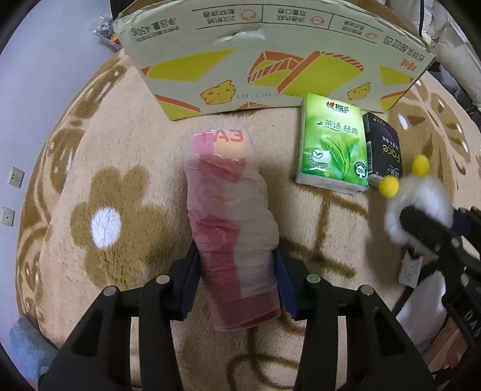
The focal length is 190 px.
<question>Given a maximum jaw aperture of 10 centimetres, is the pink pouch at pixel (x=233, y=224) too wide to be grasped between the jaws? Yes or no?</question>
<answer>No</answer>
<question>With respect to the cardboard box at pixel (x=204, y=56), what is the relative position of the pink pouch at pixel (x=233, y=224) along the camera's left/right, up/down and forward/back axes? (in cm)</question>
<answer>Right by 1.8 centimetres, down by 10.1 centimetres, forward by 1.2 centimetres</answer>
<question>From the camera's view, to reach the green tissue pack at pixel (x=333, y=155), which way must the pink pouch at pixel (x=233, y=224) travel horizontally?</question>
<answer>Right</answer>
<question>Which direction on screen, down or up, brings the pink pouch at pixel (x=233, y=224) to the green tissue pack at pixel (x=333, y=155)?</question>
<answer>Up</answer>
